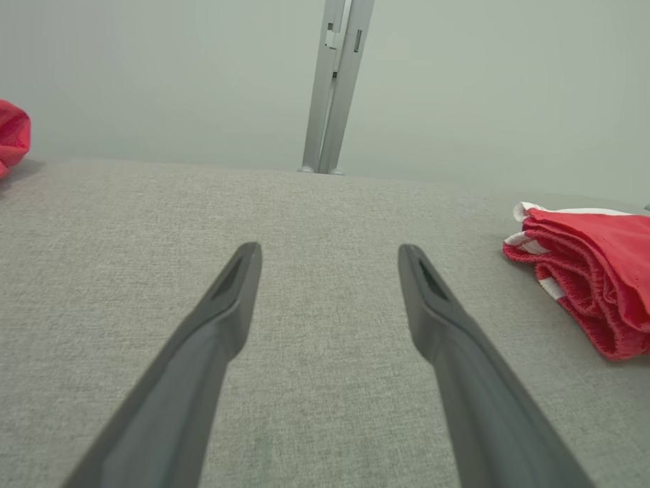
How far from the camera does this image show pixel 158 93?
22.65 inches

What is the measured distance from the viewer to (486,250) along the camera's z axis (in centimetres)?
31.5

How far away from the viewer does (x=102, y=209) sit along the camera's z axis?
0.27m

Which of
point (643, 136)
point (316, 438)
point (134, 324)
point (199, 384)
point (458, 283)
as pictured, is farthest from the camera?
point (643, 136)

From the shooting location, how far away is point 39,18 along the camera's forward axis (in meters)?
0.48

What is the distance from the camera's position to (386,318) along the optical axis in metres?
0.23

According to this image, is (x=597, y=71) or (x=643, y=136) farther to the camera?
(x=643, y=136)

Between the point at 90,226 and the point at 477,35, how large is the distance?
0.69 metres

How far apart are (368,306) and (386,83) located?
0.54m

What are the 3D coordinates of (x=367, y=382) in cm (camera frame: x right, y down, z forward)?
(2.3, 7.5, 18.8)

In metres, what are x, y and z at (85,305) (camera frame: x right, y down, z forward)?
(-0.138, 0.035, 0.194)

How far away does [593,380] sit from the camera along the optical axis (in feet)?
0.72

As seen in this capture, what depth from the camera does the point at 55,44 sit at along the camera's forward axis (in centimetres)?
50.3

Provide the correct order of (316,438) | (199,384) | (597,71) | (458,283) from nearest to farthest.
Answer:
1. (199,384)
2. (316,438)
3. (458,283)
4. (597,71)

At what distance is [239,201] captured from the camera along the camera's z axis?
12.35 inches

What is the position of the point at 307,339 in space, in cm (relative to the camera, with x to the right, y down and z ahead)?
(-1.0, 5.5, 20.3)

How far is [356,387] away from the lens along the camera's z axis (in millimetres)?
185

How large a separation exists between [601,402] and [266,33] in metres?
0.62

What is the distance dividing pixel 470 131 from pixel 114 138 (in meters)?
0.70

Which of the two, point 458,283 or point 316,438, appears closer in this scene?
point 316,438

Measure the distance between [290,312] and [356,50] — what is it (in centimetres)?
54.6

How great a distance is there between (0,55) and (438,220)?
695 mm

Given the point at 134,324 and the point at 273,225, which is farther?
the point at 273,225
